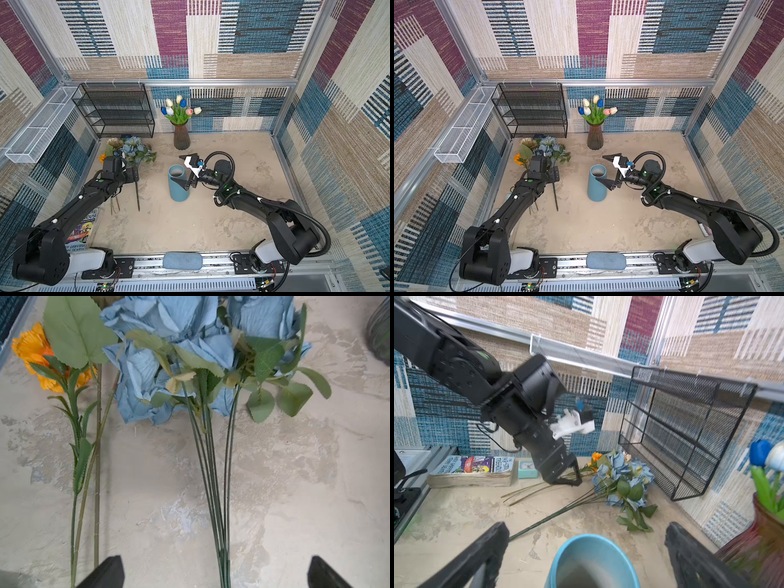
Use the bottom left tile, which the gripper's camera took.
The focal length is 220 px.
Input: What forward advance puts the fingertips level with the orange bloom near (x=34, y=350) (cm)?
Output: Around 18.9 cm forward.
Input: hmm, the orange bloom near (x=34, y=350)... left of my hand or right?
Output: Left, that's it.
